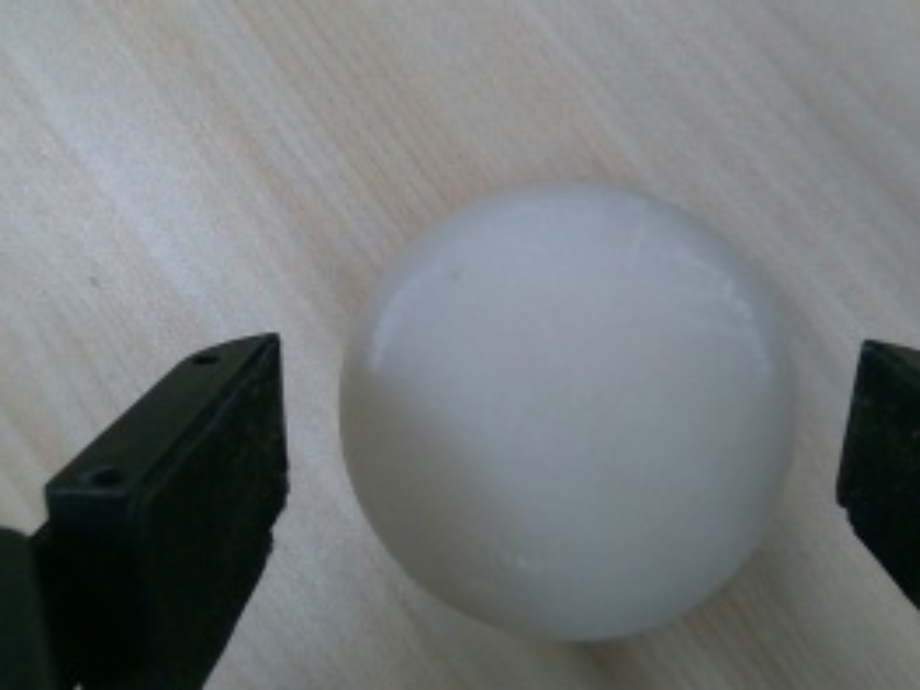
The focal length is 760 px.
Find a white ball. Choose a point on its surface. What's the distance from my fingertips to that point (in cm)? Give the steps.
Where the fingertips would meet: at (548, 366), depth: about 11.2 cm
White ball: at (568, 383), depth: about 10.2 cm
Ahead = object depth - fingertip depth = 10.2 - 11.2 = -1.0 cm
Right of the fingertips: about 0.2 cm
Down from the fingertips: about 0.2 cm
Straight-line distance = sqrt(ahead^2 + right^2 + down^2) = sqrt((-1.0)^2 + 0.2^2 + 0.2^2) = 1.0 cm
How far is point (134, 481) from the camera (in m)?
0.06
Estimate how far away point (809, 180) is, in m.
0.14
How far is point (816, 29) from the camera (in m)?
0.14
